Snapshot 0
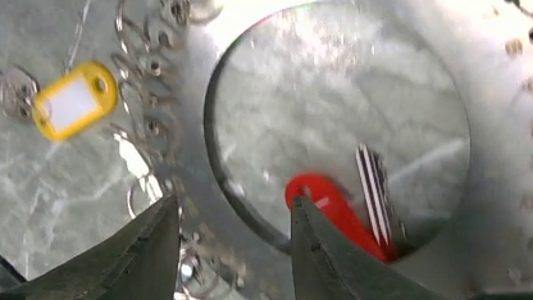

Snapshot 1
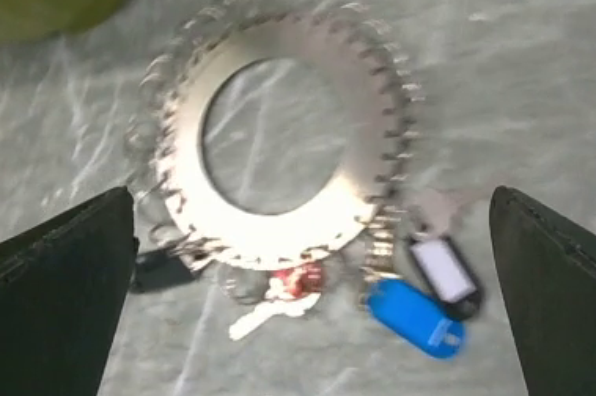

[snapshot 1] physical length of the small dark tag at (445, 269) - 4 cm
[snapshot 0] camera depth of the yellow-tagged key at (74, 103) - 20 cm
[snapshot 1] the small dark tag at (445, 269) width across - 2 cm
